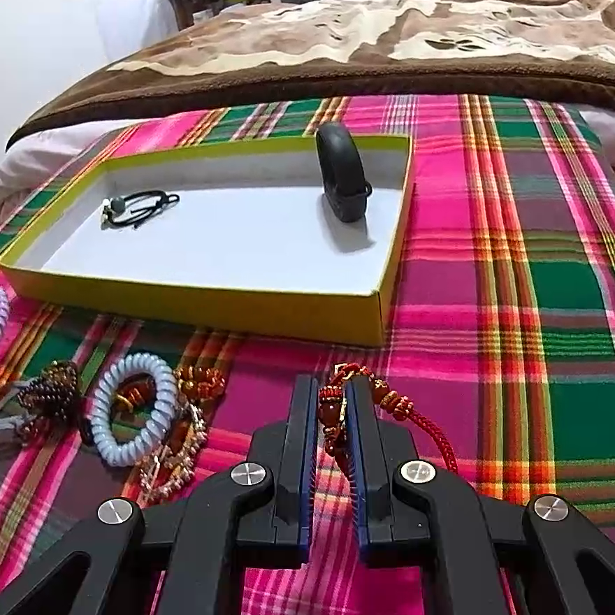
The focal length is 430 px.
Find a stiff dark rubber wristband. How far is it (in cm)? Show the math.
Pixel: (347, 189)
Edges: (324, 124), (358, 220)
Span in the image = sqrt((358 - 324)^2 + (220 - 124)^2) = 102 px
Physical span ≈ 6.1 cm
Depth = focal length * physical span / span in the image = 430 * 6.1 / 102 = 25.7 cm
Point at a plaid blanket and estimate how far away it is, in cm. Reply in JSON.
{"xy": [533, 334], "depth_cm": 18.1}
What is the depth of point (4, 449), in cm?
17.3
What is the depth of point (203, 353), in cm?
20.6
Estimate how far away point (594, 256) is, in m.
0.207
